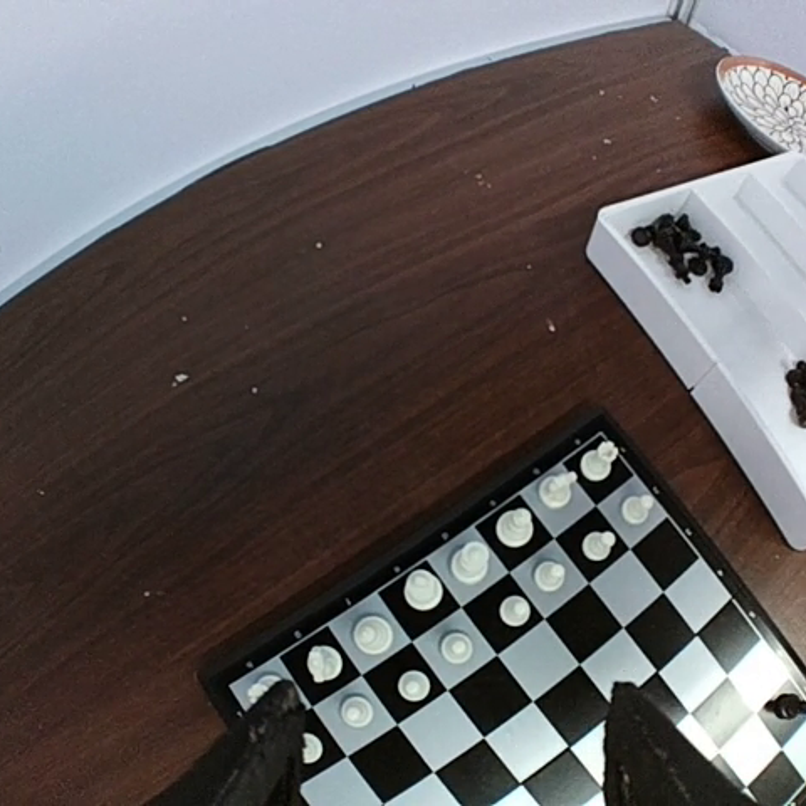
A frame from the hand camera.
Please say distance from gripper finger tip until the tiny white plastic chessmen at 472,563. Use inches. Something like 7.8 inches.
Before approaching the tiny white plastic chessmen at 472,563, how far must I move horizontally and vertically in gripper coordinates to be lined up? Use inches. It's 0.4 inches right and 3.9 inches down in the gripper's frame.
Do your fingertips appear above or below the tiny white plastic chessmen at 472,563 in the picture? The fingertips appear below the tiny white plastic chessmen at 472,563 in the picture.
